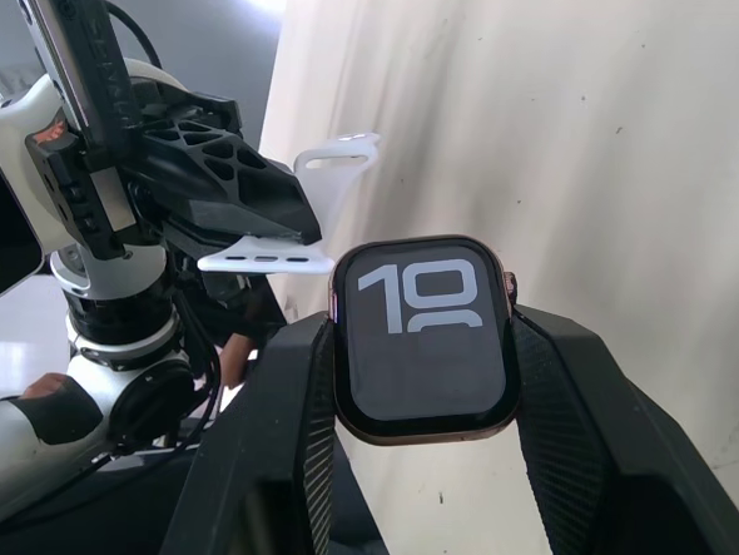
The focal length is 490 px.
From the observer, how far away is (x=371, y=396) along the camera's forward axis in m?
0.088

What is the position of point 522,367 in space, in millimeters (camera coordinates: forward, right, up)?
(87, 27, -16)

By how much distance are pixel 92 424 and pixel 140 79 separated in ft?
0.835

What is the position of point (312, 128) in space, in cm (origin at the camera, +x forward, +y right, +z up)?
(46.0, -5.3, 13.8)

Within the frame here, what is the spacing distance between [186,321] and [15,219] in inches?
8.43

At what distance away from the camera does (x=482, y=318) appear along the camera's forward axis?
9.3 centimetres

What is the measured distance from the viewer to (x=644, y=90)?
14.0cm

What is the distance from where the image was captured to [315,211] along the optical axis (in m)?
0.131

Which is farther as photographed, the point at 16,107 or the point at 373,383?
the point at 16,107

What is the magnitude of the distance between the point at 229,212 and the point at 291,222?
16mm

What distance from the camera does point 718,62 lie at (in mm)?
121

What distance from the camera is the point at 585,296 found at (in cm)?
15.0

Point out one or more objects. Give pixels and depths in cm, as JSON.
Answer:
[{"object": "watch", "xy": [423, 337], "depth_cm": 9.2}]

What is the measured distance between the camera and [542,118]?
6.96 inches

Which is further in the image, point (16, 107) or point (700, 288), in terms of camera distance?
point (16, 107)

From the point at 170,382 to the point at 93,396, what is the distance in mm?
49

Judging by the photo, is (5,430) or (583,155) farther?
(5,430)

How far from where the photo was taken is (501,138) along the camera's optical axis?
198mm
